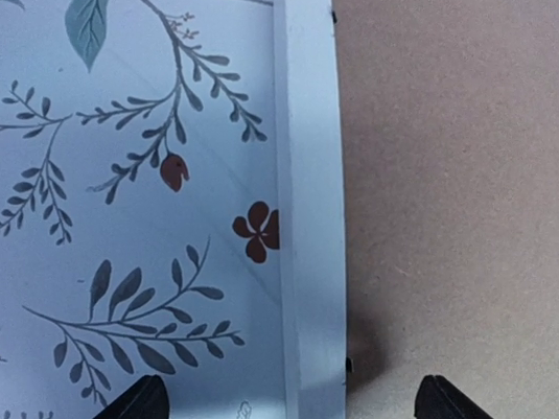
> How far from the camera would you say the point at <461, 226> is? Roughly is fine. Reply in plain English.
Maybe 11 cm.
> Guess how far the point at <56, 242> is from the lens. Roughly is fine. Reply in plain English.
Somewhere near 9 cm.
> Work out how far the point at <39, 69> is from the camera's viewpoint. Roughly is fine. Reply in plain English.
Maybe 9 cm.
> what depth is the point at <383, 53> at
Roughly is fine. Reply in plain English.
Roughly 11 cm from the viewpoint.
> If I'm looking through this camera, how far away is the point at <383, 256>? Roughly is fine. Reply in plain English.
Estimated at 10 cm.
